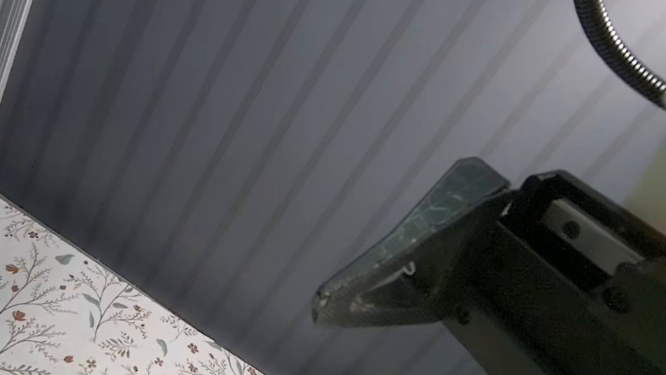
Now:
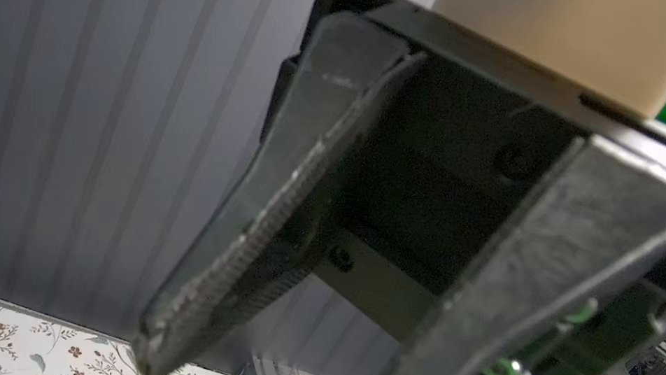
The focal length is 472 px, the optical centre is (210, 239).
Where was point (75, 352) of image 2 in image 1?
[193, 348]
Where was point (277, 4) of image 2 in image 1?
[445, 70]
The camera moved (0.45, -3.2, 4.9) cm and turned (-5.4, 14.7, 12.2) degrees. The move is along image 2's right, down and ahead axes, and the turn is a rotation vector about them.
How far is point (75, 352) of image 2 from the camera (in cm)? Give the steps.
In image 1: (193, 348)
Lens distortion: small, but non-square pixels can throw off triangulation
Depth ≈ 59.0 cm
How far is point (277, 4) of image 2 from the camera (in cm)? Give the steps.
In image 1: (445, 70)
Lens distortion: small, but non-square pixels can throw off triangulation
Depth ≈ 53.9 cm
